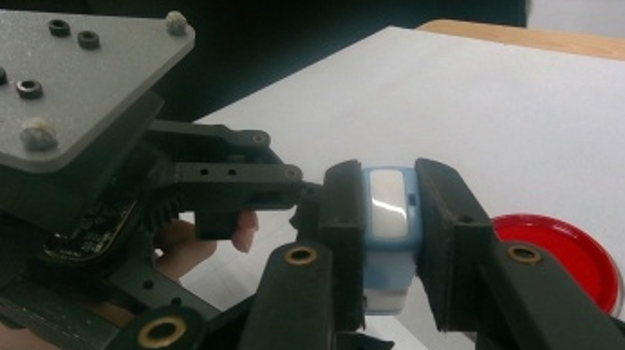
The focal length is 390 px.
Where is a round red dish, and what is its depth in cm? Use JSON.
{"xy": [541, 230], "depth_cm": 21.3}
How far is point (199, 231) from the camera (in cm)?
16.9
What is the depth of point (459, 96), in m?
0.38
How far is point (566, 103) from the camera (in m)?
0.33
